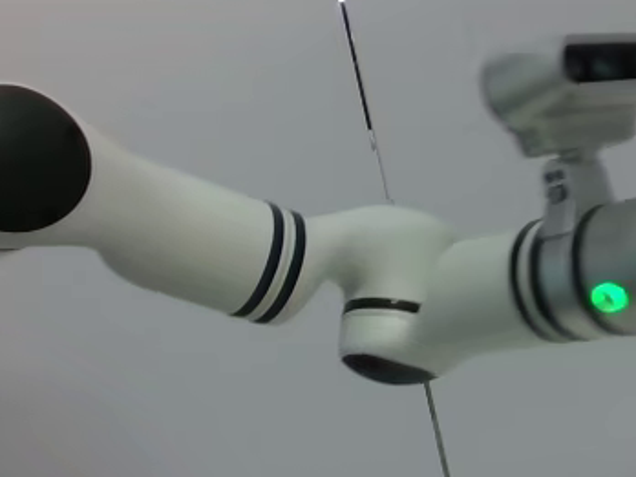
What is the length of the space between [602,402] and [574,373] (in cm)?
3.2

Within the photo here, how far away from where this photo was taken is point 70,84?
0.854 metres

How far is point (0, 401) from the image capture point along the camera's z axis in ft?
2.774

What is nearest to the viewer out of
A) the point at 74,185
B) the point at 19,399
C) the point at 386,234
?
the point at 74,185

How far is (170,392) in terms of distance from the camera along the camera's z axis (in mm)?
852

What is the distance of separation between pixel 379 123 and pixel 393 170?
38mm

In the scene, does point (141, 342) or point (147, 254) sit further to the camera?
point (141, 342)

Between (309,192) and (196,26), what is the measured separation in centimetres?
15.0

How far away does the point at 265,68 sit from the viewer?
0.857 metres

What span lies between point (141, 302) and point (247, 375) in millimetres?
97

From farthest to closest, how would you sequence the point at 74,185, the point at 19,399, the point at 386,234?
the point at 19,399, the point at 386,234, the point at 74,185

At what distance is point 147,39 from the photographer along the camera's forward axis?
0.855m

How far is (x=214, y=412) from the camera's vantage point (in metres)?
0.853

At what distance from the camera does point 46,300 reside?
0.846m

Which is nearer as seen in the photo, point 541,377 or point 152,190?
point 152,190

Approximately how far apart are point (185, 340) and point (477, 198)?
25.2 centimetres

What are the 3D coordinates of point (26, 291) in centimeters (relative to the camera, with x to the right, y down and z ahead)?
(-21.6, 4.0, 84.5)

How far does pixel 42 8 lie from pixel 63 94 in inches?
2.53

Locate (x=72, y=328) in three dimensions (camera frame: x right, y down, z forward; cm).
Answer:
(-18.4, 6.8, 84.7)

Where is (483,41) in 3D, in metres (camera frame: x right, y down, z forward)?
(0.129, -0.154, 0.864)

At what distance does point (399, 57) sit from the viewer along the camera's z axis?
0.861 metres

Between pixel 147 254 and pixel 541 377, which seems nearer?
pixel 147 254

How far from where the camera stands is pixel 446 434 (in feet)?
2.824
